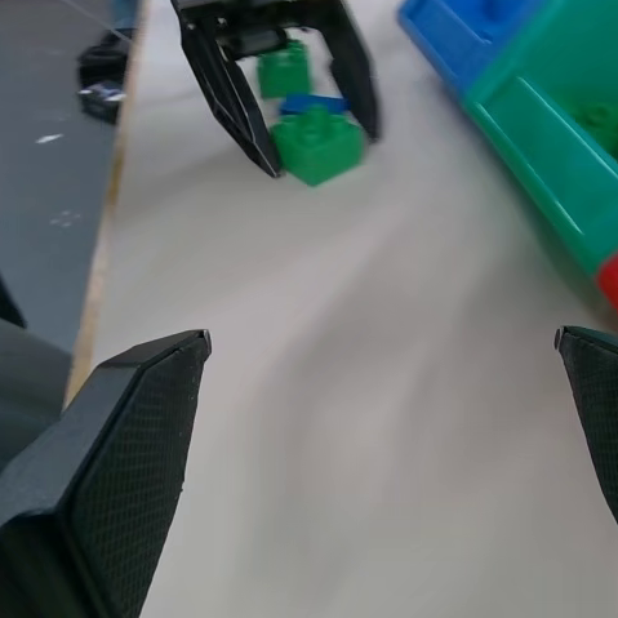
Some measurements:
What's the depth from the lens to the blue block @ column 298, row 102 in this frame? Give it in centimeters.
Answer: 26.3
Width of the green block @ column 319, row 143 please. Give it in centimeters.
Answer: 4.0
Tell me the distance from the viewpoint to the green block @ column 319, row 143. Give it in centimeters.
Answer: 23.3
